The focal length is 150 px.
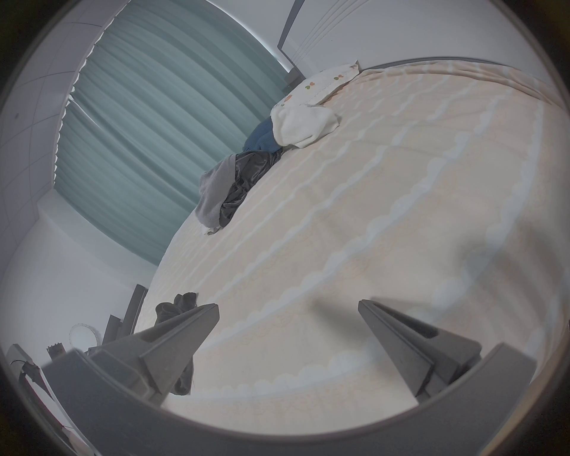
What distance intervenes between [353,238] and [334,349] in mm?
96

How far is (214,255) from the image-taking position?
13.64 inches

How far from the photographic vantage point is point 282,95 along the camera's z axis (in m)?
1.176

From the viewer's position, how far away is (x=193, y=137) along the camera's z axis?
1.256m

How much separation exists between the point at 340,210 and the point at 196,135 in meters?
1.685

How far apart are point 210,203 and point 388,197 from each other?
39.2 centimetres

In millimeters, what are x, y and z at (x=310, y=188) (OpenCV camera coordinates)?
(40, -61, 233)

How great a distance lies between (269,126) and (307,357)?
44.7 centimetres

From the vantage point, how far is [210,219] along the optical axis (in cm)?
38.5

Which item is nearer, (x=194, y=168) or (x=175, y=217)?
(x=194, y=168)

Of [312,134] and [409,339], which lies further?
[312,134]

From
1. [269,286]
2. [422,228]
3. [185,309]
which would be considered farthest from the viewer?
[185,309]

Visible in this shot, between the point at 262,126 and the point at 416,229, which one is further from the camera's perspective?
the point at 262,126

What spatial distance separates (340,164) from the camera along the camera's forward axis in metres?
0.215

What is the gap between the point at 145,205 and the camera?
155.4 cm

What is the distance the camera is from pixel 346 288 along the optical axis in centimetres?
11.6

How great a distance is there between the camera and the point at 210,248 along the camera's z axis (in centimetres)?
39.5

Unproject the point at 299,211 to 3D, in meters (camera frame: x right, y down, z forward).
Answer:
(0.021, -0.024, 0.219)

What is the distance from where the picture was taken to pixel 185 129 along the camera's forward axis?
3.887 feet

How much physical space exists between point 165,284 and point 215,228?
495 mm

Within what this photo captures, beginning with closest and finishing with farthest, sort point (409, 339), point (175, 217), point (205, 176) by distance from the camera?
point (409, 339) < point (205, 176) < point (175, 217)

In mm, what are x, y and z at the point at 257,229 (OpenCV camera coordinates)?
(-49, 3, 274)

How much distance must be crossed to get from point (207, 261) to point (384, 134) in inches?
17.53
